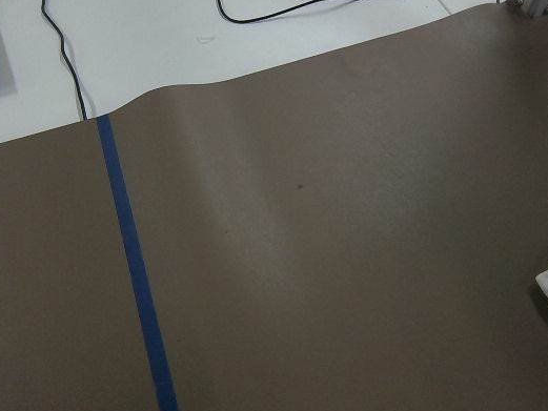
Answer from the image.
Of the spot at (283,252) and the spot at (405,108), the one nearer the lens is the spot at (283,252).
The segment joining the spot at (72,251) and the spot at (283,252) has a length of 5 in.
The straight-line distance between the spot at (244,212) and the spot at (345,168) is 3 in.
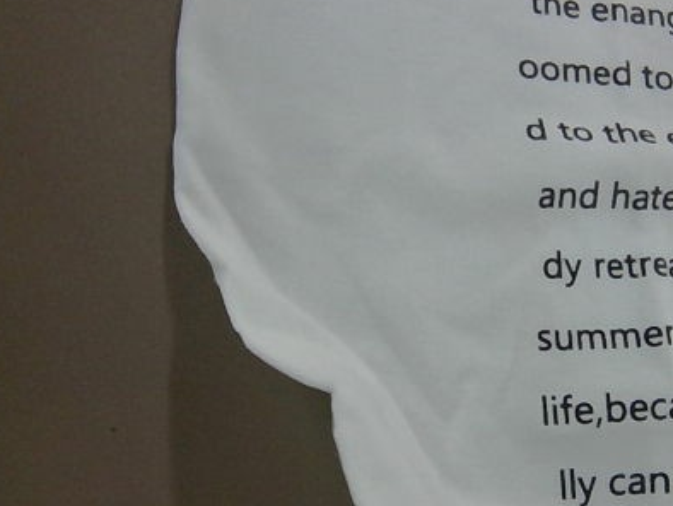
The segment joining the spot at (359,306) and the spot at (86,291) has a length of 3 in.
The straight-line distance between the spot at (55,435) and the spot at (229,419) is 2 in.
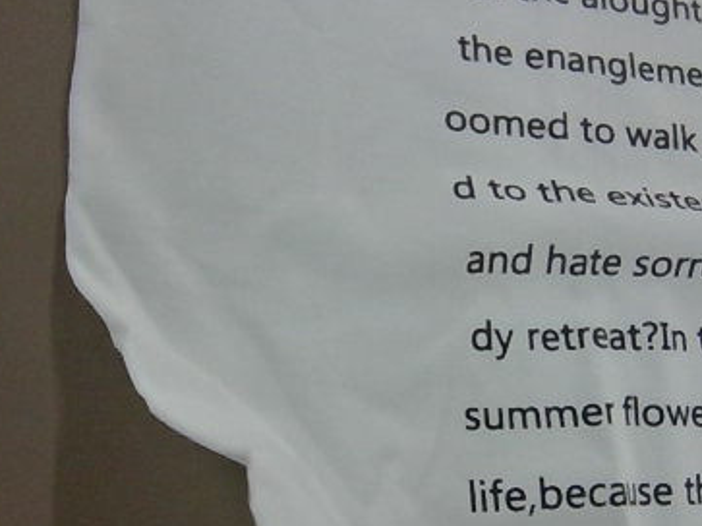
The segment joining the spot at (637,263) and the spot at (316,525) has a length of 5 in.
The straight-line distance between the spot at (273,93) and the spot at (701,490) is 7 in.
